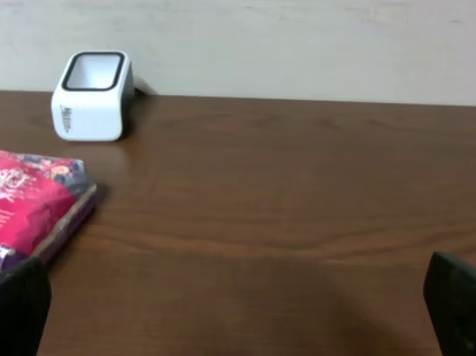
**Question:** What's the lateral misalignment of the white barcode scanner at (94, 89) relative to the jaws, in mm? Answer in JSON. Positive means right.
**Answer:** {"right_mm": -173}

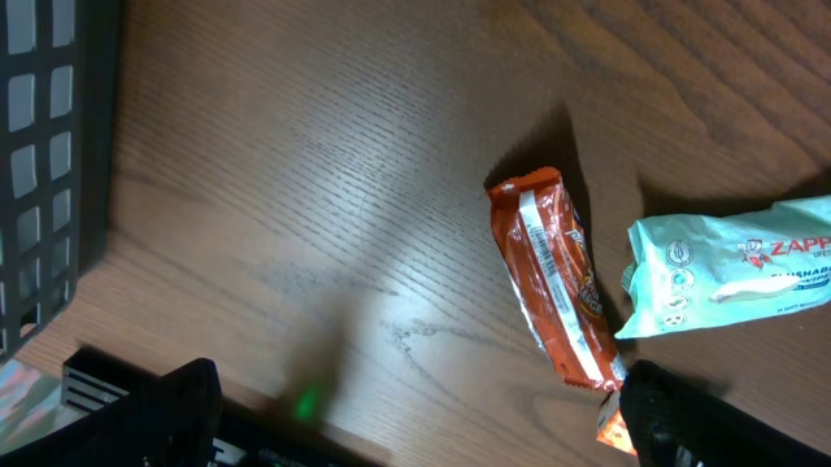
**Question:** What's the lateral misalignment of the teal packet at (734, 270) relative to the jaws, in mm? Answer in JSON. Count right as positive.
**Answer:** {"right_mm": 163}

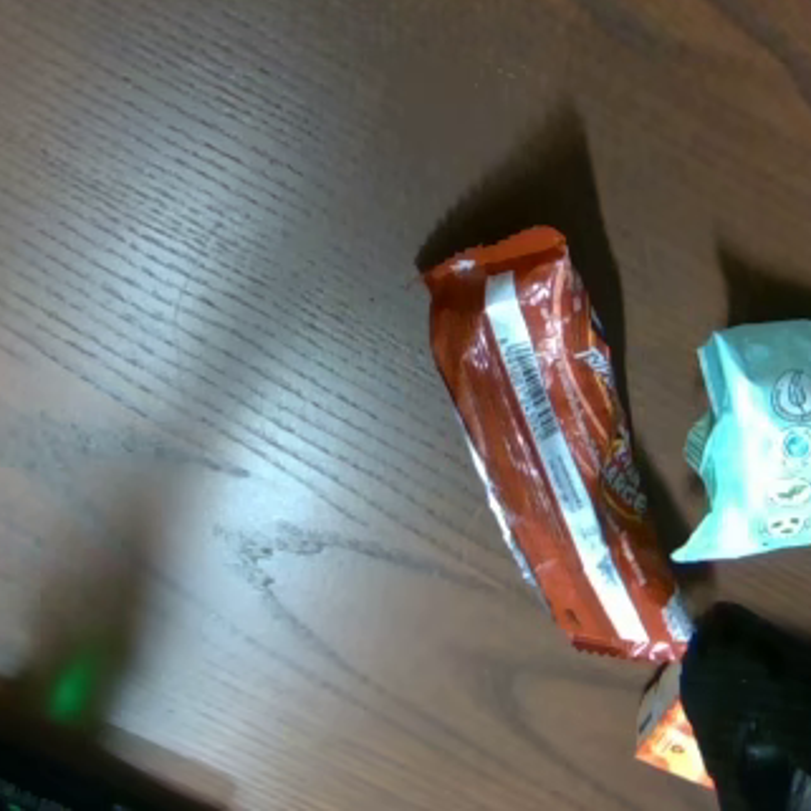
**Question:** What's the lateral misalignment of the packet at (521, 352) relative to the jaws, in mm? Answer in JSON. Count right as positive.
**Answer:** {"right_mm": 67}

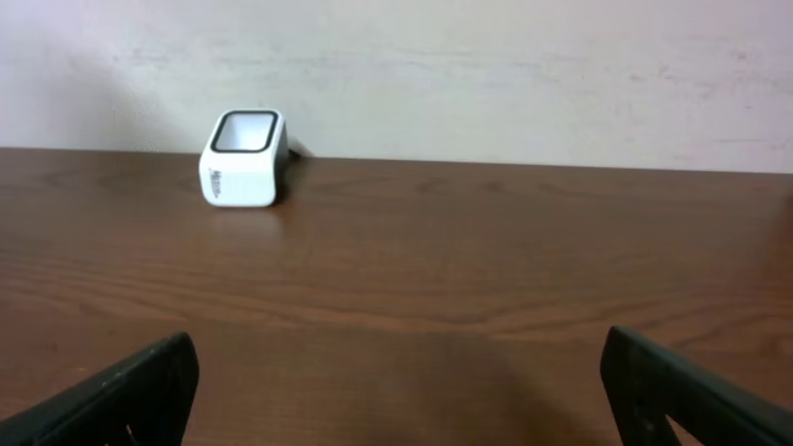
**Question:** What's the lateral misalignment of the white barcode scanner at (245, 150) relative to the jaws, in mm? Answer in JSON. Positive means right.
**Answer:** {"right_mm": -173}

